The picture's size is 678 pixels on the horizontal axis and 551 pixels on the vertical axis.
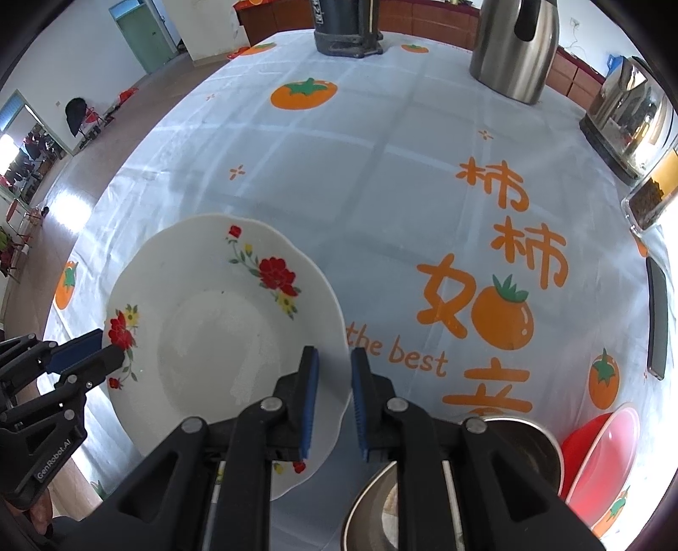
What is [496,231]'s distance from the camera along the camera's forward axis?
18.2 centimetres

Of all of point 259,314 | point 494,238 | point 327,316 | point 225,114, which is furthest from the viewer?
point 225,114

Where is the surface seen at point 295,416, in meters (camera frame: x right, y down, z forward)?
(-0.011, 0.040, 0.074)

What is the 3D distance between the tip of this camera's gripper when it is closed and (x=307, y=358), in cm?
2.3

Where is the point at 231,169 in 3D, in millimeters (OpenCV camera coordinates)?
(-105, -127, 238)

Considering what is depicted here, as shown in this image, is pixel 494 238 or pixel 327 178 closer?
pixel 494 238

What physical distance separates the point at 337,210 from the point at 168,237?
0.13 meters

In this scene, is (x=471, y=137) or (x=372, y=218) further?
(x=471, y=137)

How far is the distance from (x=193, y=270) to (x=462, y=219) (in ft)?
0.68

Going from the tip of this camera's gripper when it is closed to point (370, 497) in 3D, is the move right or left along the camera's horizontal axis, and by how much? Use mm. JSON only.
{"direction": "right", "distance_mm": 18}

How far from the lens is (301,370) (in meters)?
0.10

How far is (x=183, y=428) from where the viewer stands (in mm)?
63

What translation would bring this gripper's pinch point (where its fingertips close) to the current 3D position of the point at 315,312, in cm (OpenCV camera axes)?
(-0.9, -2.5, 0.2)

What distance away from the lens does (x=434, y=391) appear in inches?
6.04

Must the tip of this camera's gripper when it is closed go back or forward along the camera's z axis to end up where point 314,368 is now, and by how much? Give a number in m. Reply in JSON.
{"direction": "back", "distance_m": 0.022}

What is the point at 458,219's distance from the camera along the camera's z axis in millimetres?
190

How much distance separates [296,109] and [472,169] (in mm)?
215

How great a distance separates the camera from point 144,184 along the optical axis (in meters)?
0.26

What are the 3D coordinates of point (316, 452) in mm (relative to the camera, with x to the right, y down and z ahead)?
(-7, 80, 110)

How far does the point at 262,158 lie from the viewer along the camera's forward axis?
0.24 meters

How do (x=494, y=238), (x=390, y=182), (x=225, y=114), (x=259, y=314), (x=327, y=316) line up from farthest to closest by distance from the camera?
(x=225, y=114) → (x=390, y=182) → (x=494, y=238) → (x=259, y=314) → (x=327, y=316)

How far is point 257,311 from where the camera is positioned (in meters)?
0.15

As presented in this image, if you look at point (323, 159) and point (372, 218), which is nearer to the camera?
point (372, 218)

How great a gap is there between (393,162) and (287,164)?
10.1 centimetres

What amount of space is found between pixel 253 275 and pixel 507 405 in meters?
0.20

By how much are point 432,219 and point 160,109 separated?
3.43 metres

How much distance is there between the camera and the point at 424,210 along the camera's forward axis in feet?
0.64
